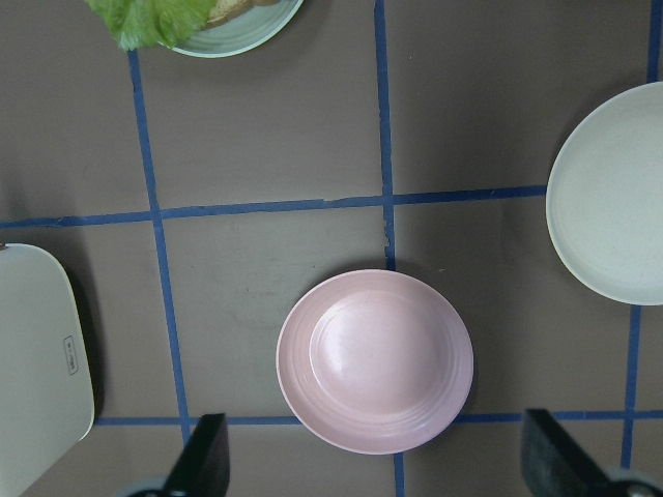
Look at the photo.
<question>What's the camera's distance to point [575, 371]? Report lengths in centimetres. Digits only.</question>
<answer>49.9</answer>
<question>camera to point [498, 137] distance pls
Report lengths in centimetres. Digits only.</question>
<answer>45.7</answer>
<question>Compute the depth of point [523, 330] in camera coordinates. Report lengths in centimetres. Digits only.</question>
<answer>49.5</answer>
